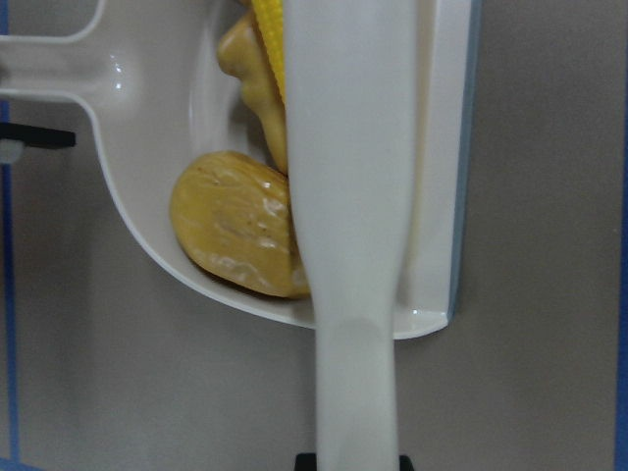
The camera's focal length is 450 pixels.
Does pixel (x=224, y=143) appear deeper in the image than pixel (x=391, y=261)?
Yes.
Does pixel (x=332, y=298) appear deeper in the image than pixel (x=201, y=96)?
No.
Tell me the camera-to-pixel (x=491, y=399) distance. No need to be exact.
About 22 centimeters.
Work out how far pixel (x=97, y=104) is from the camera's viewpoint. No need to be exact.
Pixel (x=97, y=104) sits about 22 centimeters away.
